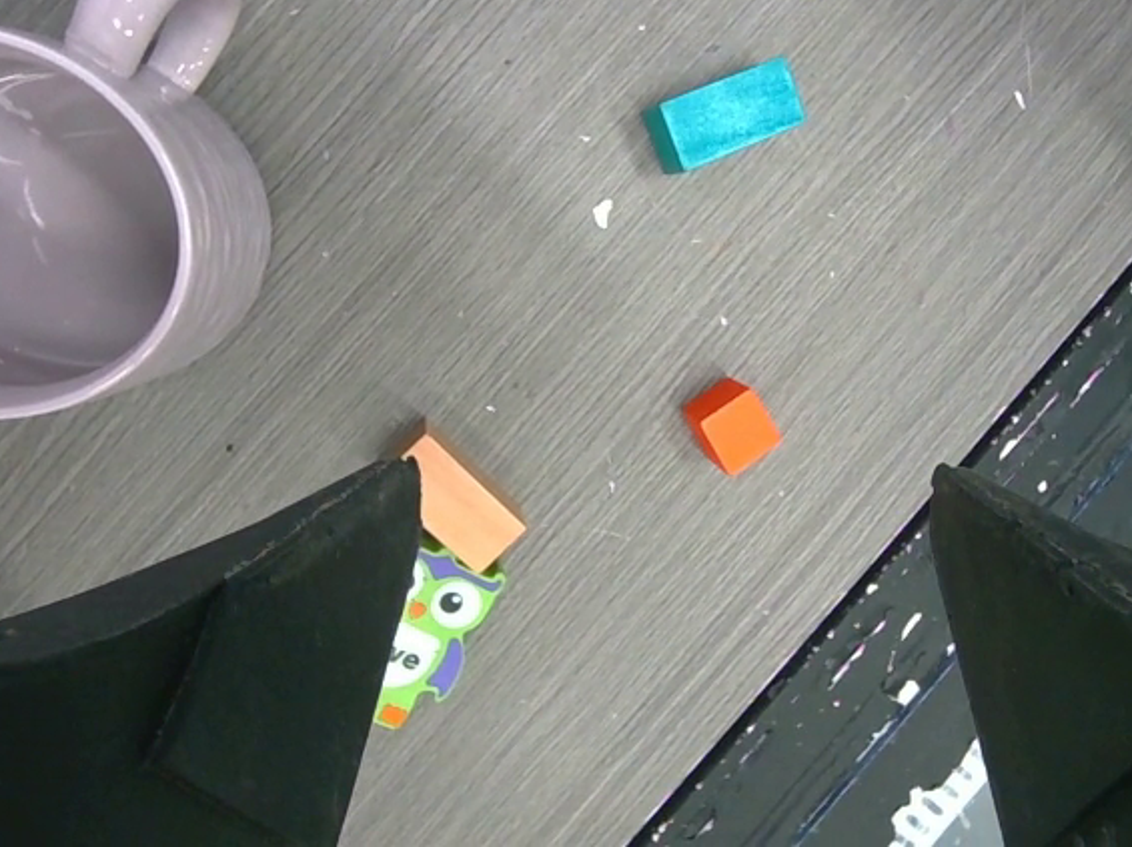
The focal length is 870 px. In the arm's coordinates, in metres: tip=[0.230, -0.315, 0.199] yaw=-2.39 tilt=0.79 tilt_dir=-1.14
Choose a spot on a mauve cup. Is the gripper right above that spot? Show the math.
Mauve cup: pixel (53, 201)
Where the gripper would land: (531, 356)
Error right in the picture: about -0.148 m
Error up in the picture: about 0.054 m
Picture right, in the arm's axes = (cos(yaw), sin(yaw)) = (cos(-2.39), sin(-2.39)) = (-0.731, -0.683)
Picture up, in the arm's axes = (-sin(yaw), cos(yaw)) = (0.683, -0.731)
Move = error right * picture right + error up * picture up = -0.148 * (-0.731, -0.683) + 0.054 * (0.683, -0.731) = (0.145, 0.062) m
Target = tip + move = (0.230, -0.315) + (0.145, 0.062) = (0.375, -0.253) m
Length of the move = sqrt(0.145^2 + 0.062^2) = 0.158 m
Lined up (within 0.02 m)? 0.158 >= 0.02, so no
